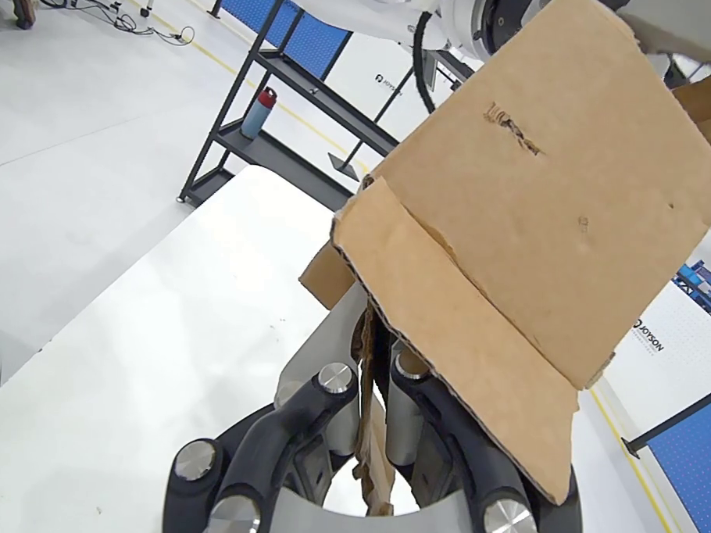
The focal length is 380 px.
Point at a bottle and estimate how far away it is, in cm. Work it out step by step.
Position in the image: (263, 105)
Endpoints: (244, 137), (271, 89)
Size in pixels = sqrt((271 - 244)^2 + (137 - 89)^2) = 55 px
True size: about 20.1 cm
Depth = focal length * true size / size in pixels = 380 * 20.1 / 55 = 138.9 cm
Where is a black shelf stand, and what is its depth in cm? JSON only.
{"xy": [263, 150], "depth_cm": 138.7}
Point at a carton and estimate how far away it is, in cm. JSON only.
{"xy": [526, 222], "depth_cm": 10.3}
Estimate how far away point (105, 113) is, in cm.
140.8
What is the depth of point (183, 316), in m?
0.352
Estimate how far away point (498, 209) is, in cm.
10.3
